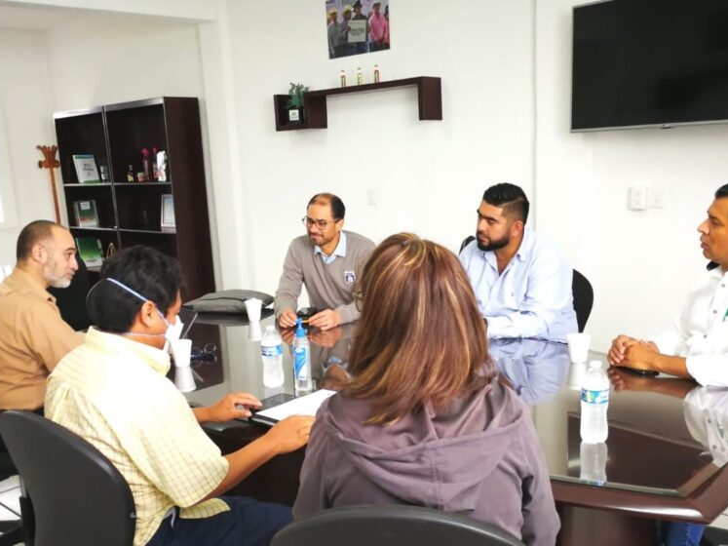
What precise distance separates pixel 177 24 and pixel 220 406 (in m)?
4.28

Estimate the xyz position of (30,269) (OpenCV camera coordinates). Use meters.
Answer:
(-1.16, -0.01, 2.39)

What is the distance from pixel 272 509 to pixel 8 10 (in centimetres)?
536

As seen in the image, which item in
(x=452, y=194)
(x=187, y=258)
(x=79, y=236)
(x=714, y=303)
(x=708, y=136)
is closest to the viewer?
(x=714, y=303)

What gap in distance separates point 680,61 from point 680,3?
0.24m

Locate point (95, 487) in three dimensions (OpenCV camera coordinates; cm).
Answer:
(-52, 41, 131)

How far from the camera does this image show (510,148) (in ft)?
12.1

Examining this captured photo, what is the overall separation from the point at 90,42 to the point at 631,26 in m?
4.94

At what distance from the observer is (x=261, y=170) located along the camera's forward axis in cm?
512

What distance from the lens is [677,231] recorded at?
3164 millimetres

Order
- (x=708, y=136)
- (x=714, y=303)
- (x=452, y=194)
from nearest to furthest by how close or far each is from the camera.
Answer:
1. (x=714, y=303)
2. (x=708, y=136)
3. (x=452, y=194)

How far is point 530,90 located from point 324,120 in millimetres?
1554

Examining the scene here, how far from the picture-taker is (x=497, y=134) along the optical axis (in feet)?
12.3

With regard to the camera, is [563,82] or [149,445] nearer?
[149,445]

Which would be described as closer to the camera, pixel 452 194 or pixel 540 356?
pixel 540 356

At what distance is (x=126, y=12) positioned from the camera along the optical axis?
4.55 m

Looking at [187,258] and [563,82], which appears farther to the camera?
[187,258]

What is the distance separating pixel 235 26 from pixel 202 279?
196 cm

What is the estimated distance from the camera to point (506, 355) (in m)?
2.19

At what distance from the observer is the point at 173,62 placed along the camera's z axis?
5.48m

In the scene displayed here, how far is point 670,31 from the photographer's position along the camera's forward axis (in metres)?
2.92

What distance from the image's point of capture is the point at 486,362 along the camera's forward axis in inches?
44.5

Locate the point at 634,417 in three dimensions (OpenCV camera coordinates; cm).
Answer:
(64, 34, 160)
